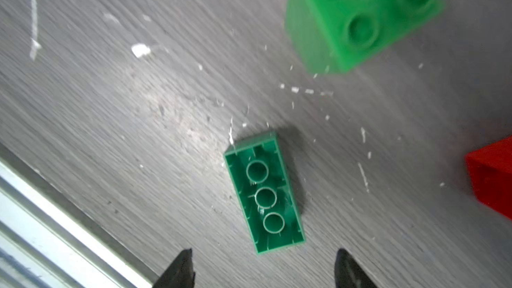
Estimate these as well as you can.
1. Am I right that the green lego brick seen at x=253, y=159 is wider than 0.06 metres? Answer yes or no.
No
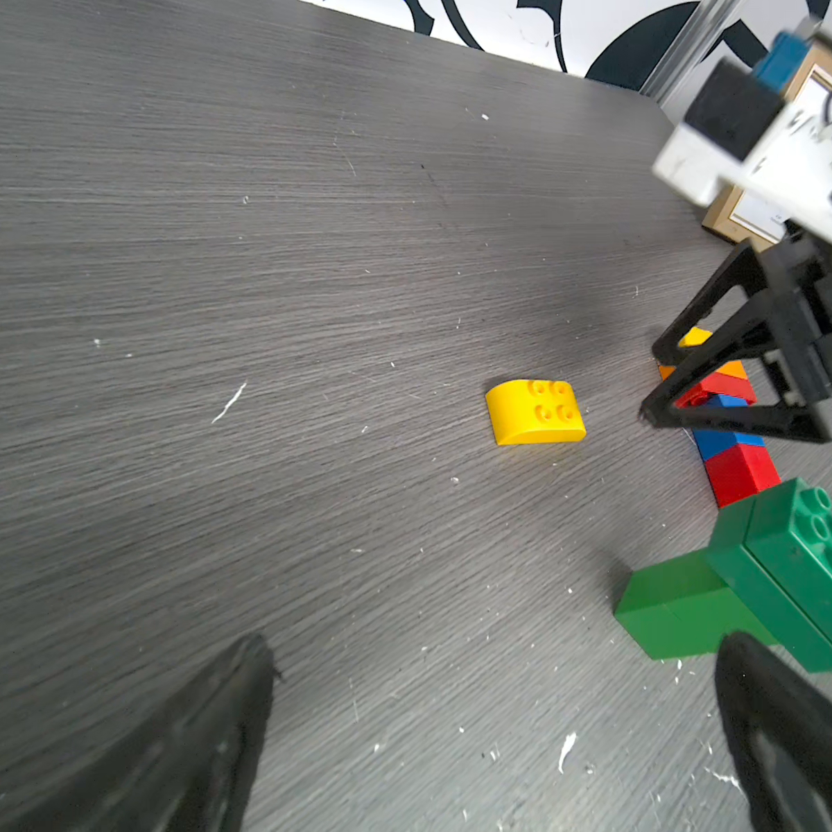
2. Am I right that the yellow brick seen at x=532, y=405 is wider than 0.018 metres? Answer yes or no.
Yes
